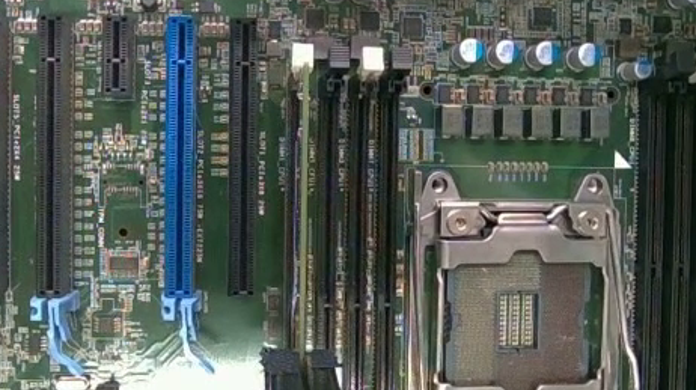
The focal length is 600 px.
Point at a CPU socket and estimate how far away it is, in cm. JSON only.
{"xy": [520, 345], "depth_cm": 20.6}
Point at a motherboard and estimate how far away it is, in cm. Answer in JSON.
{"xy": [175, 142], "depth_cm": 19.3}
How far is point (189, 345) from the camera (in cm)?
19.6
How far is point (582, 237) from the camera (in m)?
0.204
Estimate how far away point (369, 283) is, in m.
0.203
